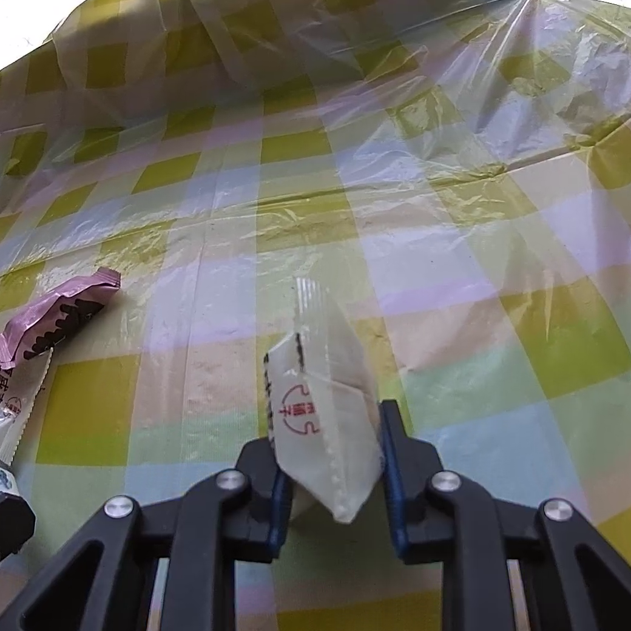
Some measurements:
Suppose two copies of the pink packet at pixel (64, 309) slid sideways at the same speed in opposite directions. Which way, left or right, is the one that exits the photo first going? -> left
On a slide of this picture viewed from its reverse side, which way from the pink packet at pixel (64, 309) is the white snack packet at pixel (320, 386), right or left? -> left
